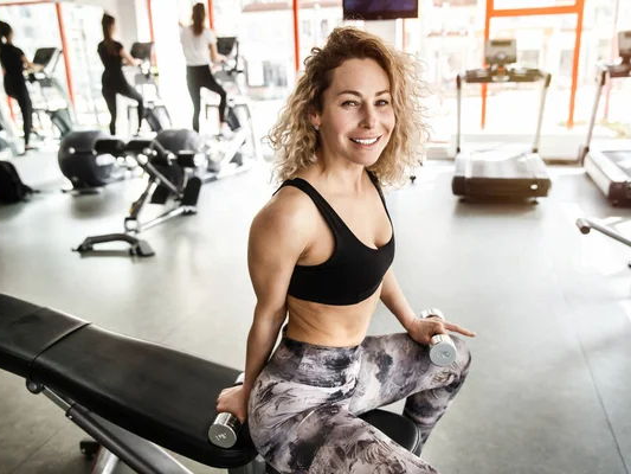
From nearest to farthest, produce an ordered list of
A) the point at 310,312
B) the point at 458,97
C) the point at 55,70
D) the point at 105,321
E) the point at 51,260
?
1. the point at 310,312
2. the point at 105,321
3. the point at 51,260
4. the point at 458,97
5. the point at 55,70

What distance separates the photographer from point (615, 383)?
2066 mm

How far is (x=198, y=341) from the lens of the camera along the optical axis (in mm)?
2522

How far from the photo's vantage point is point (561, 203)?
15.0ft

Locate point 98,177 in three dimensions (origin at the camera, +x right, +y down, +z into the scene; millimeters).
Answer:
(-2213, -611, 5560)

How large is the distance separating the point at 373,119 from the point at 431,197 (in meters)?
3.94

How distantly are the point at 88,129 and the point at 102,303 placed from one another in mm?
2830

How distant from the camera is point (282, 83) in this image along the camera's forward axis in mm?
7906

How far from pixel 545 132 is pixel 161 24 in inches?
205

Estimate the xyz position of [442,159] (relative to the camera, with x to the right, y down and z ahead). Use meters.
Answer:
(1.57, -0.96, 6.68)

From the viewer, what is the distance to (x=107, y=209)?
4965 millimetres

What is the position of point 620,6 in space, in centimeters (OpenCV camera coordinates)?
(354, -267, 621)

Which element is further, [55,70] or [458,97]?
[55,70]

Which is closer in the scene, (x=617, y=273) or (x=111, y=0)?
(x=617, y=273)

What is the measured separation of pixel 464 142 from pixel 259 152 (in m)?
2.55

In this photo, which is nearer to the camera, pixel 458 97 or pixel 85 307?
pixel 85 307

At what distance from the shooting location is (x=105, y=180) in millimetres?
5692

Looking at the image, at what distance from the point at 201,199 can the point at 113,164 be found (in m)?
1.28

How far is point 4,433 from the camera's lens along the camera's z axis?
192 centimetres

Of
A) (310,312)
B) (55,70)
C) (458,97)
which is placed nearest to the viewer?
(310,312)

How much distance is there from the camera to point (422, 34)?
276 inches

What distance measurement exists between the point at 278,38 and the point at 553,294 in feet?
19.1

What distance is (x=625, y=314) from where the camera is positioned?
2598mm
